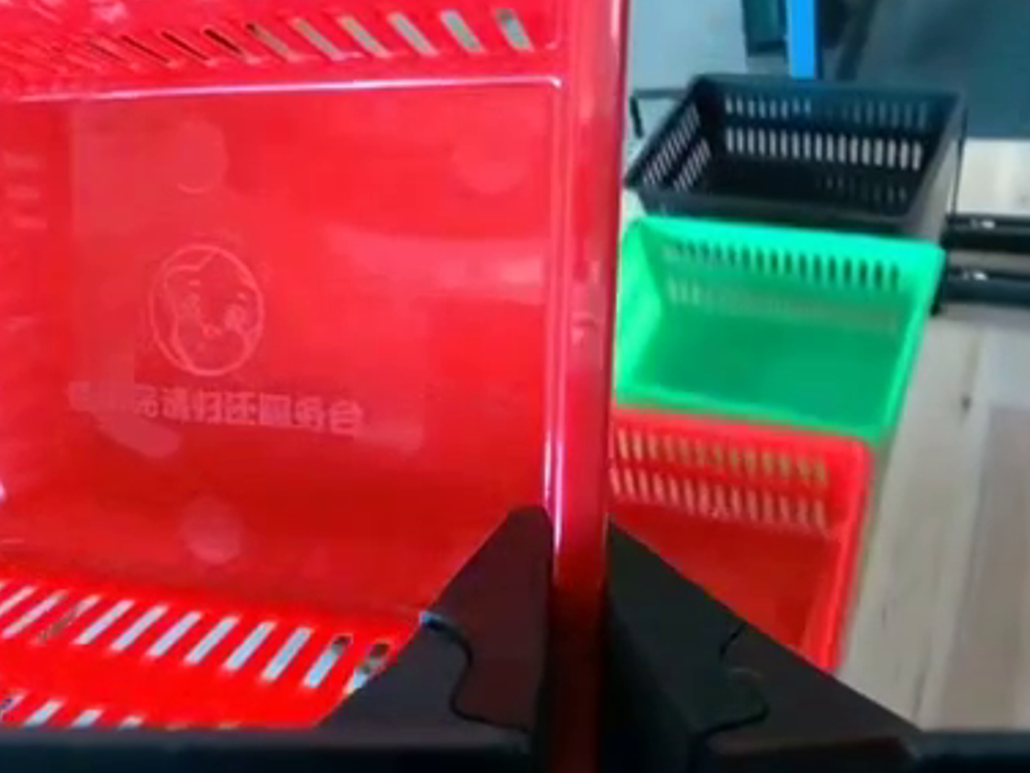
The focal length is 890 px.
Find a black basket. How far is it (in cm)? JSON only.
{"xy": [798, 154], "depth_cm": 53.0}
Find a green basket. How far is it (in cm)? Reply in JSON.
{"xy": [773, 313], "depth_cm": 48.1}
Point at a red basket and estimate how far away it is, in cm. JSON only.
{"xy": [738, 497], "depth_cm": 38.4}
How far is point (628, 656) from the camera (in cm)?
7.4
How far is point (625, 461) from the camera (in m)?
0.394
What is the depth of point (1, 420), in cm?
21.4
